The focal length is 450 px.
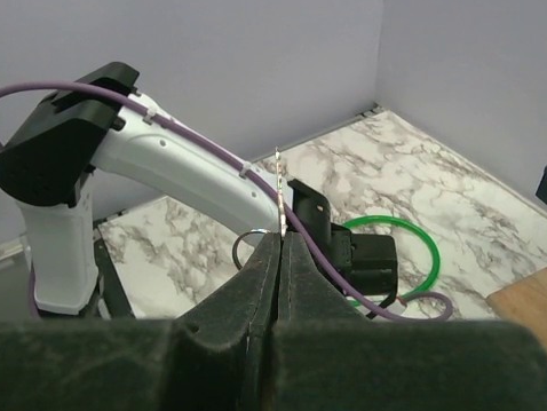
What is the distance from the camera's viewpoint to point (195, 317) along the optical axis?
0.082 meters

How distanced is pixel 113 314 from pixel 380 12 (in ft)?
2.657

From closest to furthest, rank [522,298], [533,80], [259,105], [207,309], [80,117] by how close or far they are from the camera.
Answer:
1. [207,309]
2. [80,117]
3. [522,298]
4. [533,80]
5. [259,105]

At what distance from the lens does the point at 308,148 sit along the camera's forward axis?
987 mm

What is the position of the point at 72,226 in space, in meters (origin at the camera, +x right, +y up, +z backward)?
(-0.196, -0.020, -0.452)

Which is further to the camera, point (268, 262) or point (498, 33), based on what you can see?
point (498, 33)

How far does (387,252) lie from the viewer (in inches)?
18.81

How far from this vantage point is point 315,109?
1.039 m

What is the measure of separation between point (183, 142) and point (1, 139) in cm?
48.1

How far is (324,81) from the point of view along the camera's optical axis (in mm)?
1002

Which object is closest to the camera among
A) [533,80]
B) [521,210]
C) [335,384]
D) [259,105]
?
[335,384]

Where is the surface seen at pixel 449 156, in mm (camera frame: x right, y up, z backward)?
(378, 106, -941)

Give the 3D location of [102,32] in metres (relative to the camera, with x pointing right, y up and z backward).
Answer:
(-0.264, 0.268, -0.697)

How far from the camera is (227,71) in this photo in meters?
0.856

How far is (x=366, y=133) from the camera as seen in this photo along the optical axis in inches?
39.98

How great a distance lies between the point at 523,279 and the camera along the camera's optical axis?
69.3 cm

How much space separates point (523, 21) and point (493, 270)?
41.6 centimetres

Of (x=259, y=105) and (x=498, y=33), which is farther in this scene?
(x=259, y=105)

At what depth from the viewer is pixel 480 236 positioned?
77.8 centimetres

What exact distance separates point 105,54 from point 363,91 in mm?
614

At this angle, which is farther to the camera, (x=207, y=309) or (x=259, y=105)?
(x=259, y=105)

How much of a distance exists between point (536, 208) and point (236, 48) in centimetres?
64.1

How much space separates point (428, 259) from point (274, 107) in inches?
17.98
